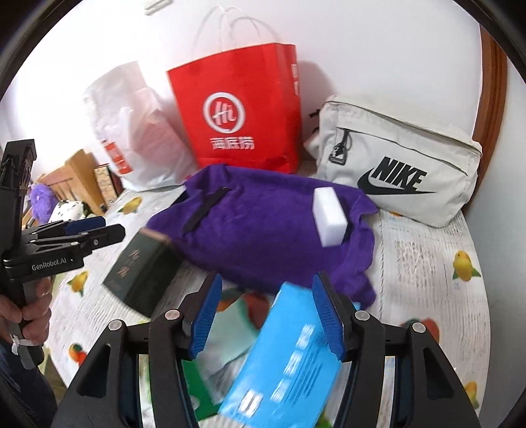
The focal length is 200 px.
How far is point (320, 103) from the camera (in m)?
0.382
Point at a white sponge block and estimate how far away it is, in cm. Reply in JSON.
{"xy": [329, 217], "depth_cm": 26.7}
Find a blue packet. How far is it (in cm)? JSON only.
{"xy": [282, 387], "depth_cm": 13.5}
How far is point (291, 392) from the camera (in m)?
0.130
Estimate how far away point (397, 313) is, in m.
0.209
